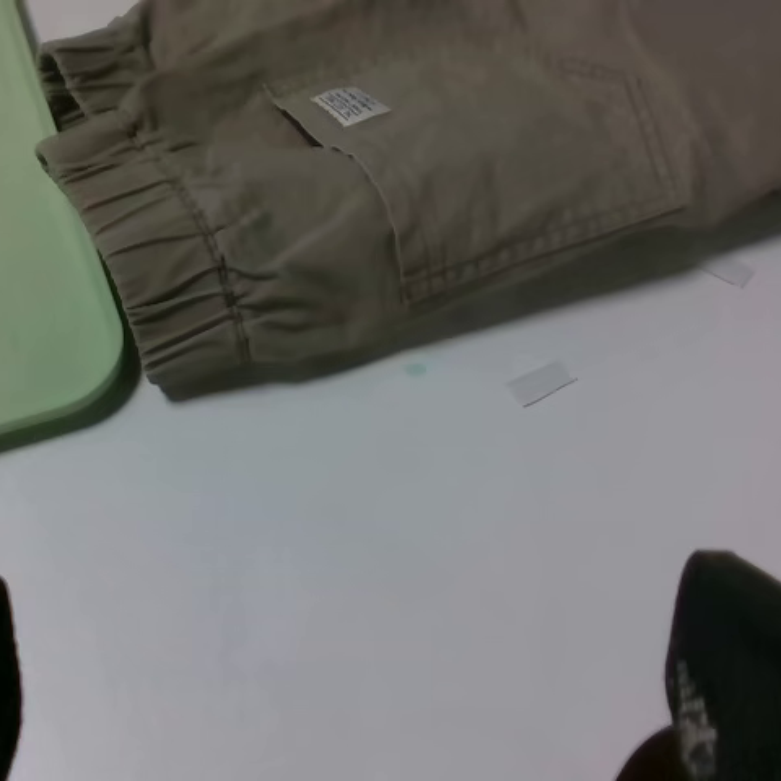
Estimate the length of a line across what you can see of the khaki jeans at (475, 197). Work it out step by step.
Actual span ≈ 28.7 cm
Edges: (69, 197), (759, 197)
Span in the image = 759 - 69 = 690 px
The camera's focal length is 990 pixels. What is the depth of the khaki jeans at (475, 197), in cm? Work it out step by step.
Distance from the camera = focal length · actual span / span in the image = 990 · 28.7 / 690 = 41.2 cm
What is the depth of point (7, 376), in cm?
39.1
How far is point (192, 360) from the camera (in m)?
0.376
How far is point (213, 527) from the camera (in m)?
0.366
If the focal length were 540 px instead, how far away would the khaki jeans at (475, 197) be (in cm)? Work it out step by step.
Distance from the camera = focal length · actual span / span in the image = 540 · 28.7 / 690 = 22.5 cm
